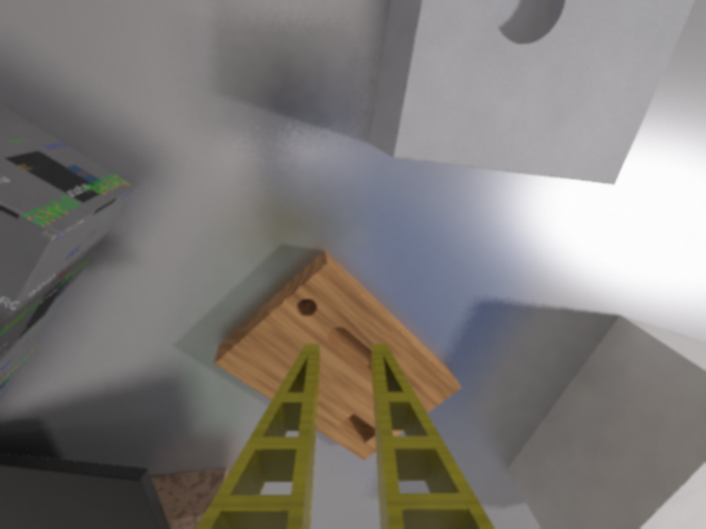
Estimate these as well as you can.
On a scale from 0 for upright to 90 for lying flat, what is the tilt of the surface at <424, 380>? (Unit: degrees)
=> 90
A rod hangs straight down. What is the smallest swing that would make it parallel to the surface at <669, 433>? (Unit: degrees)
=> 0
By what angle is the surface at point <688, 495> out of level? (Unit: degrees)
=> 0
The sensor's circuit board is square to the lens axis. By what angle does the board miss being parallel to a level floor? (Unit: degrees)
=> 26
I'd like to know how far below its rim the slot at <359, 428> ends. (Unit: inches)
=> 0.5
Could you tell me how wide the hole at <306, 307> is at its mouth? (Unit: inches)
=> 0.4
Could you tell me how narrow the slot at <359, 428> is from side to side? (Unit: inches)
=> 0.5
